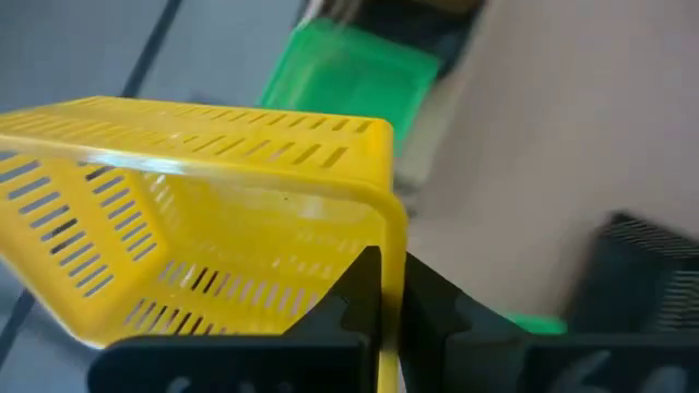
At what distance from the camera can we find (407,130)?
41.8 centimetres

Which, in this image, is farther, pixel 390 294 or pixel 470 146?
pixel 470 146

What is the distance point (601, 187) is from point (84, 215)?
19.15 inches

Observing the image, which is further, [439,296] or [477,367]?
[439,296]

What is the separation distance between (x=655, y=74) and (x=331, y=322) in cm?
54.4

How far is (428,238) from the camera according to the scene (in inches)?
17.30

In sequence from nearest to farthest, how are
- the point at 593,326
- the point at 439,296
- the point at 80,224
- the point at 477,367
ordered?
the point at 477,367, the point at 439,296, the point at 80,224, the point at 593,326

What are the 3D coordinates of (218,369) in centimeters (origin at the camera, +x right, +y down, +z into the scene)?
(-1.4, 1.7, 3.6)

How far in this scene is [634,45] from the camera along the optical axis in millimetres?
432

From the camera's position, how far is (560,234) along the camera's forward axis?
1.353 ft

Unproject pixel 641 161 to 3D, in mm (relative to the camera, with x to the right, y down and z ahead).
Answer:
(338, -46, 409)

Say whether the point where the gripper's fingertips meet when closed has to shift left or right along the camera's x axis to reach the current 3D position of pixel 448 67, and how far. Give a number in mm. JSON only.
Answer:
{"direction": "right", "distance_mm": 102}

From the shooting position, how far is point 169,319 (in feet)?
0.550

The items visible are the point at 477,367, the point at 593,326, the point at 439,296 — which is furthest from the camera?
the point at 593,326

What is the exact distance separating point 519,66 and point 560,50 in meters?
0.054

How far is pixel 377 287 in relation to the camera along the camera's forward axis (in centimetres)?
7.7

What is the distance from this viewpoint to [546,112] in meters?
0.437

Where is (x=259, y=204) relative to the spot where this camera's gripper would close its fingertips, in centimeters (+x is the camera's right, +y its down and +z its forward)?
(-5.7, -1.7, 6.7)

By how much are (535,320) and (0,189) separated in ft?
1.461

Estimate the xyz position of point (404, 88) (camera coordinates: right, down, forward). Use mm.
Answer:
(57, -123, 389)

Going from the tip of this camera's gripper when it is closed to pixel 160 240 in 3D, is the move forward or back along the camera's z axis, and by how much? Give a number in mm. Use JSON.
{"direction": "forward", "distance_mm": 82}

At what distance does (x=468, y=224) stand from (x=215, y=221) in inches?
12.88

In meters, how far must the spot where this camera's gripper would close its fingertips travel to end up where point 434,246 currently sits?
0.341

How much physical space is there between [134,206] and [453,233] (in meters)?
0.349

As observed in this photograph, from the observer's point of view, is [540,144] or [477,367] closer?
[477,367]

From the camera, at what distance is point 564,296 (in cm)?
40.2

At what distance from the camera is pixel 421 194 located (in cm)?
45.0
